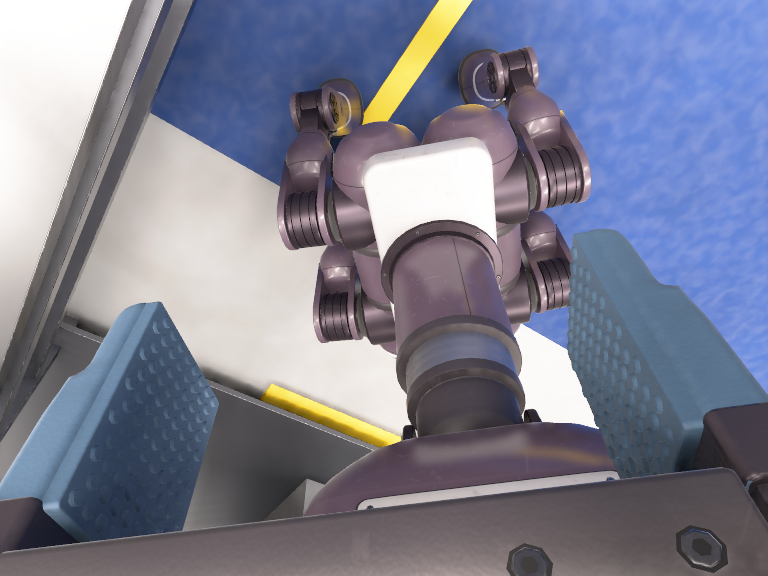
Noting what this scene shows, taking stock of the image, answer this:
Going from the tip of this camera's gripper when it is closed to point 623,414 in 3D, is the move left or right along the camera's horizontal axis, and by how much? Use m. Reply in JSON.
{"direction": "right", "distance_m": 0.048}

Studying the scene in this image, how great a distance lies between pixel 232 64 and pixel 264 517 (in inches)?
70.53

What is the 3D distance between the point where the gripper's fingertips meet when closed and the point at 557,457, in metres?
0.340

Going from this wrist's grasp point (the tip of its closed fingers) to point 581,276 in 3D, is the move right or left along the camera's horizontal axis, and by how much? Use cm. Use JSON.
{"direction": "right", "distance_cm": 4.4}

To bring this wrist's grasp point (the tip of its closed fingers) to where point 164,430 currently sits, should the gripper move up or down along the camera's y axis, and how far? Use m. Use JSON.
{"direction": "down", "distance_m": 0.022}

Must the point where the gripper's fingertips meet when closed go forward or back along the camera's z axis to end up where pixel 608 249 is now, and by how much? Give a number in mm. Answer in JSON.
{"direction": "back", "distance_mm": 24}

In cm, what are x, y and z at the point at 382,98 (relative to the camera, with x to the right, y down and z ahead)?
(-0.4, -45.4, 125.9)

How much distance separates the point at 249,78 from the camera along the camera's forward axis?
1230 mm

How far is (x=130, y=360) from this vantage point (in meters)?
0.108

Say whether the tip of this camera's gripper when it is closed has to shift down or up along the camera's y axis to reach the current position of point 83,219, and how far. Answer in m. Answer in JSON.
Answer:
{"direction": "up", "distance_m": 0.083}

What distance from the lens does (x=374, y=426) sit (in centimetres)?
202.5

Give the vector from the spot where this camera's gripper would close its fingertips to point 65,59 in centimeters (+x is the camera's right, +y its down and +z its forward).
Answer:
(-24.5, -18.7, 27.8)

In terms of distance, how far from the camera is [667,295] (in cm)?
9.4

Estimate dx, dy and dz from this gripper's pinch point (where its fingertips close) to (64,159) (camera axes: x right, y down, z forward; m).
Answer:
(-0.276, -0.122, 0.328)

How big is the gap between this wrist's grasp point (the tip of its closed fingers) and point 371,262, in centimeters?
76.8

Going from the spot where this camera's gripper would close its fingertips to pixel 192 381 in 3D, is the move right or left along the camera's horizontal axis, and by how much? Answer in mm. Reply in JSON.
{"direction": "left", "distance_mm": 46}

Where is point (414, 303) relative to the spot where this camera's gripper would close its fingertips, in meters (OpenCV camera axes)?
(0.043, 0.011, 0.570)

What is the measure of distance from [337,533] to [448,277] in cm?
65.5

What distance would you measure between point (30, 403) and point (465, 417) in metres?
1.746

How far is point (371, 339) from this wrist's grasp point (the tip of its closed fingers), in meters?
0.863
